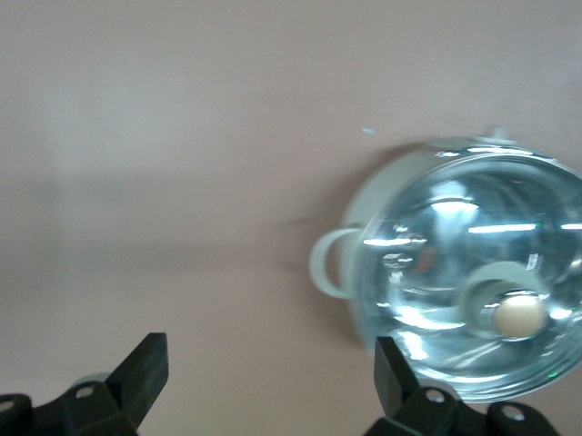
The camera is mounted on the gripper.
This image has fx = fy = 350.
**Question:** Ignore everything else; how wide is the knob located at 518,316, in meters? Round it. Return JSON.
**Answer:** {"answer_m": 0.04}

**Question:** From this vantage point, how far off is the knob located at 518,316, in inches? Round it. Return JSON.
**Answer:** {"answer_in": 11}

